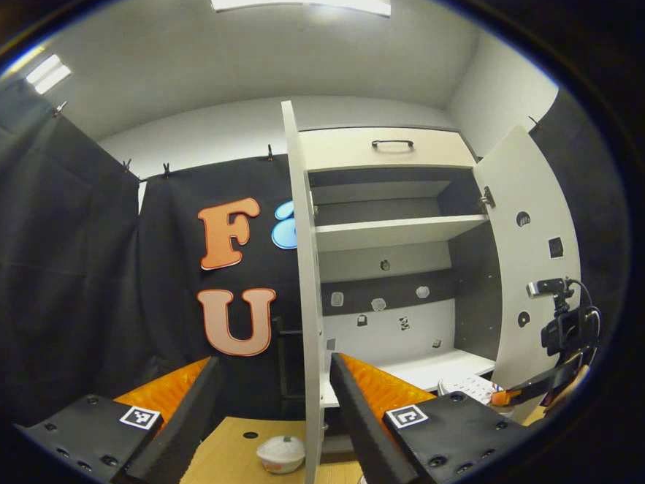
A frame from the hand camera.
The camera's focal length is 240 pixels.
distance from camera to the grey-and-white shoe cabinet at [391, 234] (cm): 64
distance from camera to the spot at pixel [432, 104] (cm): 192
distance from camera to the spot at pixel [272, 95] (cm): 183
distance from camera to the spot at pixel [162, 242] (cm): 90
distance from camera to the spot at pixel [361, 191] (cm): 74
